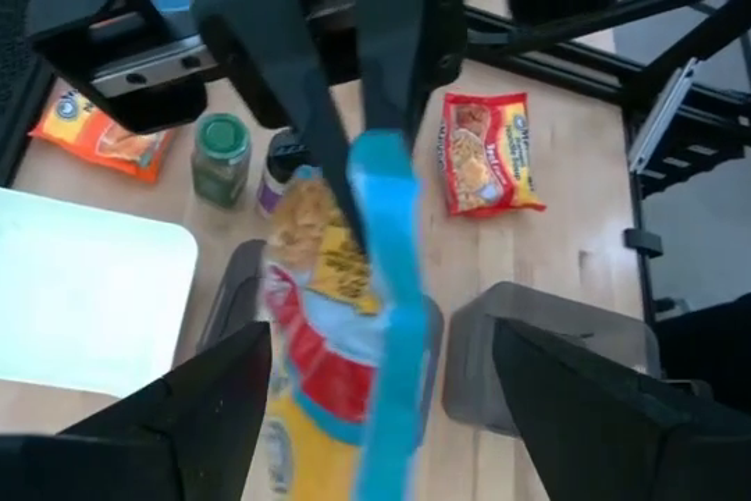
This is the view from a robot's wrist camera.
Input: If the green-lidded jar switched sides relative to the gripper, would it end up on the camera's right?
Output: yes
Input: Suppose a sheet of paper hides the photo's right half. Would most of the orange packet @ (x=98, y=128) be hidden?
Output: no
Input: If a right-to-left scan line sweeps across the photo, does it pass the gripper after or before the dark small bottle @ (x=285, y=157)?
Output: before
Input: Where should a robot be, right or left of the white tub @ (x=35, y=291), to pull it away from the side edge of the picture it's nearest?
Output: right
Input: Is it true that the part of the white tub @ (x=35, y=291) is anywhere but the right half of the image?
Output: yes
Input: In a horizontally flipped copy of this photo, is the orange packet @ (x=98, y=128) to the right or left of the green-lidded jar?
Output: right
